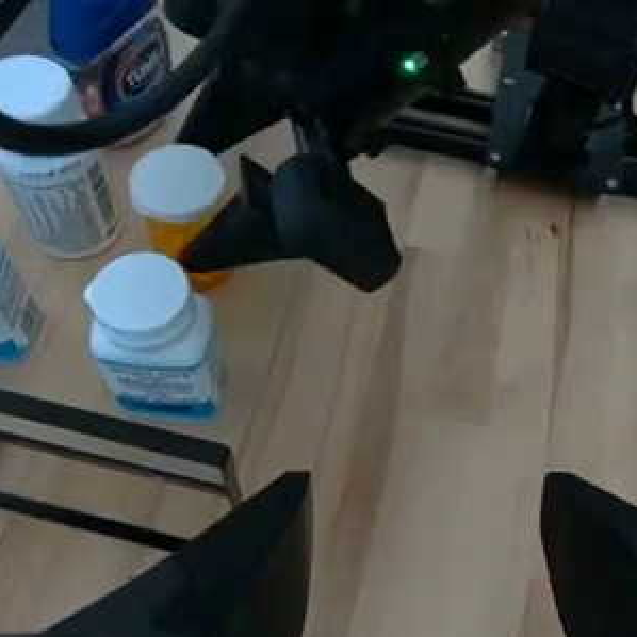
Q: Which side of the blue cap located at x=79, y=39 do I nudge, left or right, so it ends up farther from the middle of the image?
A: Right.
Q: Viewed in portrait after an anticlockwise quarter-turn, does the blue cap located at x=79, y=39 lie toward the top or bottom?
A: Bottom.
